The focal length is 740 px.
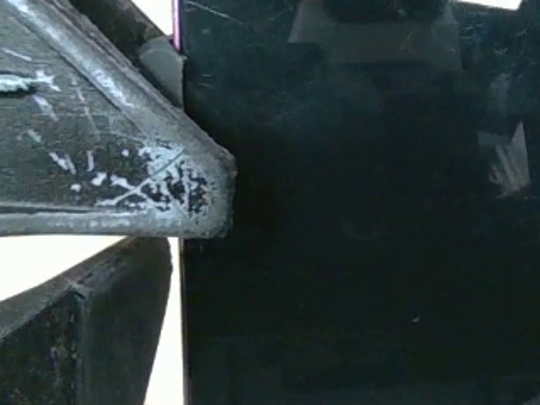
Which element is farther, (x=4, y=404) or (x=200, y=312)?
(x=200, y=312)

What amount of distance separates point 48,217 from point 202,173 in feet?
0.08

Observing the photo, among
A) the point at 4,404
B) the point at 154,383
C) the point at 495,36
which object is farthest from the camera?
the point at 154,383

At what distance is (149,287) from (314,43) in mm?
57

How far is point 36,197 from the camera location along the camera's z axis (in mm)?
123

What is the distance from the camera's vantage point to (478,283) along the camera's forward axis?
0.421 feet

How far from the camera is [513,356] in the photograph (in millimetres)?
131

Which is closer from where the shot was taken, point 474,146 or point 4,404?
point 4,404

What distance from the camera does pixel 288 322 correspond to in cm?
13.4

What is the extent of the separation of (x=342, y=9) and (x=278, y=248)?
0.139ft

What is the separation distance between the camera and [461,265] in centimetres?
12.8

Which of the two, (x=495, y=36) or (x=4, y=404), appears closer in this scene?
(x=4, y=404)

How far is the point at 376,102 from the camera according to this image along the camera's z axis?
0.400 ft

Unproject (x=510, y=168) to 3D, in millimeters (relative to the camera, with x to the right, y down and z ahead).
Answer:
(41, -6, 122)

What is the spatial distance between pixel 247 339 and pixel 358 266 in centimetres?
2.4

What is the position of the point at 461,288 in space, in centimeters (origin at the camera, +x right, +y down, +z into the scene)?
(3.4, 1.6, 12.9)

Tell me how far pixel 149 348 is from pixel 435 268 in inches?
2.22

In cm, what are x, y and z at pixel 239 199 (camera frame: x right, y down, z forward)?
(-0.5, -0.1, 12.8)

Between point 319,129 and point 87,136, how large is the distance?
0.04 meters

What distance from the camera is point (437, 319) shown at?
131mm

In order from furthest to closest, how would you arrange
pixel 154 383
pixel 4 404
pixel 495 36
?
pixel 154 383 > pixel 495 36 > pixel 4 404

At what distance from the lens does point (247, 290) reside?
0.436ft

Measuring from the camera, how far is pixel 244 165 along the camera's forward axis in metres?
0.13
